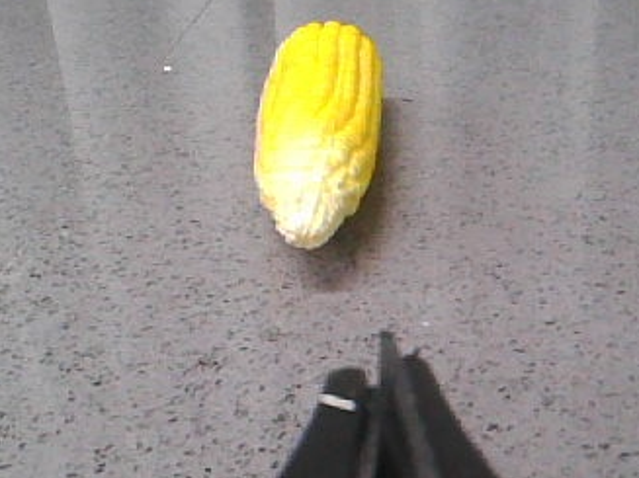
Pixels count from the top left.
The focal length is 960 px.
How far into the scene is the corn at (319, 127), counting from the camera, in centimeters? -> 33.8 centimeters
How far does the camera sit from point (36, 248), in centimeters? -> 36.0 centimeters
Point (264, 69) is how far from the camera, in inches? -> 21.3 inches
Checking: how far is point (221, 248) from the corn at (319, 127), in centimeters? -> 5.7 centimeters
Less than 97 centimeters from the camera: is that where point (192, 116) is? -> yep
